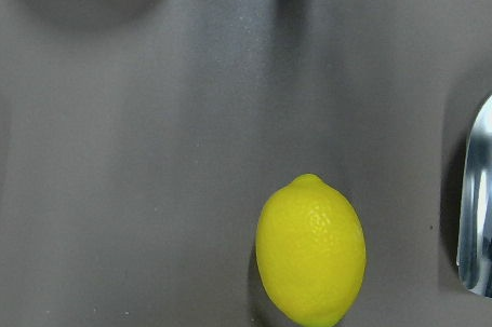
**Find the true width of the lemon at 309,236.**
6.9 cm

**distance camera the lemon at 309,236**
28.1 cm

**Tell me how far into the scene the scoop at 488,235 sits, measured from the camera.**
32.1 cm

